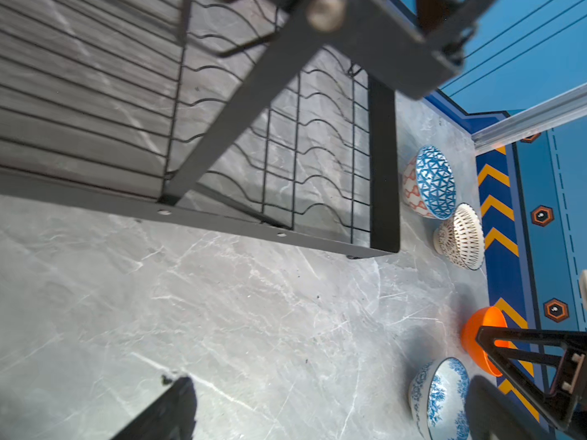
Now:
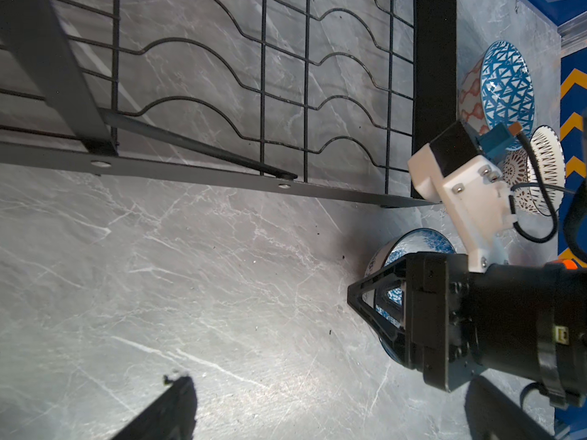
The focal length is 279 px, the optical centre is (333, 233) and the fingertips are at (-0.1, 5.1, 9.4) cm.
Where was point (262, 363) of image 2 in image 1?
[249, 385]
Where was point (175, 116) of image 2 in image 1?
[201, 182]
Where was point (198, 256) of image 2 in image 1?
[206, 289]
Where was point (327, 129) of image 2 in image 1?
[307, 197]
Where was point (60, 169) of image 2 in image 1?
[122, 215]
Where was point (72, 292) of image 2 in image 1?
[106, 312]
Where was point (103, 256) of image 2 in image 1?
[134, 284]
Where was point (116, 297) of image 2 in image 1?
[140, 318]
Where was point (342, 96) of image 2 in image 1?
[319, 176]
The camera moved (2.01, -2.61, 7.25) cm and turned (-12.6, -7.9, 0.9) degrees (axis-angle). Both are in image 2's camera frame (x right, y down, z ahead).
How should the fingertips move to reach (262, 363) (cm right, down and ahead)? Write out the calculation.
Same point in image 1: (249, 385)
Lens distortion: small
Without the rotation = (249, 385) rotated by (12.6, 7.9, -0.9) degrees = (297, 311)
Parallax in y = 311 − 363 = -52 px
Pixels from centre = 311 − 233 = 78 px
Depth = (focal length × move down − pixels from centre × move ahead) / parallax = (279 × (-2.61) − 78 × 7.25) / (-52) = (-728.19 − 565.5) / (-52) = -1293.69 / (-52) = 24.9 cm
Right of the camera ≈ -6.3 cm
Down from the camera ≈ 10.8 cm
From the fingertips = (right, down, depth) − fingertips = (-6.3, 10.8, 24.9) − (-0.1, 5.1, 9.4) = (-6.2, 5.7, 15.5) cm
Would closing now pinch that exact spot? no
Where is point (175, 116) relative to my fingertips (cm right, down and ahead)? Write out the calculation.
Same point in image 1: (201, 182)
Lens distortion: small
Without the rotation = (201, 182) rotated by (12.6, 7.9, -0.9) degrees = (238, 121)
Parallax in x = 238 − 175 = 63 px
Pixels from centre = 238 − 333 = -95 px
Depth = (focal length × move right − pixels from centre × move ahead) / parallax = (279 × 2.01 − (-95) × 7.25) / 63 = (560.79 − (-688.75)) / 63 = 1249.54 / 63 = 19.8 cm
Right of the camera ≈ -11.2 cm
Down from the camera ≈ -7.8 cm
From the fingertips = (right, down, depth) − fingertips = (-11.2, -7.8, 19.8) − (-0.1, 5.1, 9.4) = (-11.1, -12.9, 10.4) cm
Would closing now pinch that exact spot? no
